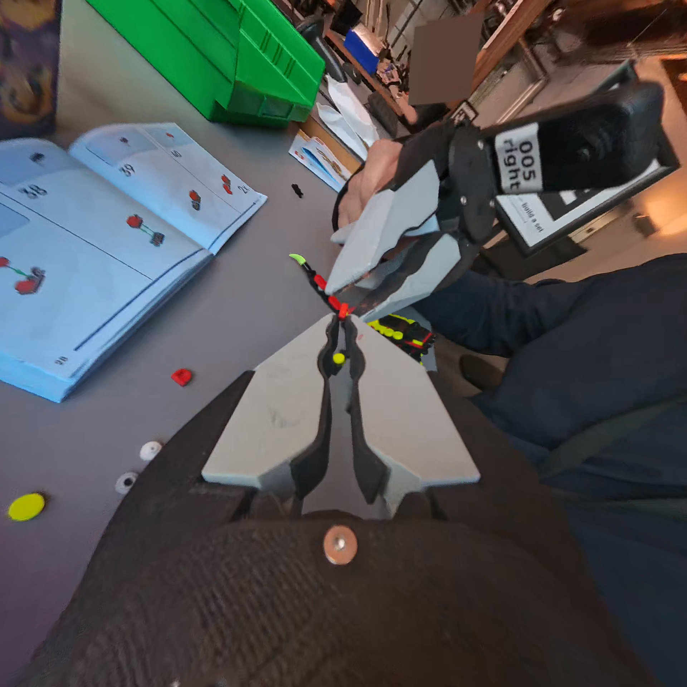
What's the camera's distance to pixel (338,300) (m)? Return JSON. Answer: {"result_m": 0.297}
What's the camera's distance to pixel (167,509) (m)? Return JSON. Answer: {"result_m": 0.058}
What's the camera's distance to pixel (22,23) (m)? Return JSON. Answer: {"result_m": 0.136}
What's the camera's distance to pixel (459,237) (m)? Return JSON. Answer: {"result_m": 0.197}
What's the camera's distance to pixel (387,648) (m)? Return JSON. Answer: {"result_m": 0.040}
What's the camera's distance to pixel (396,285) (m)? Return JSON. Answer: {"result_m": 0.166}
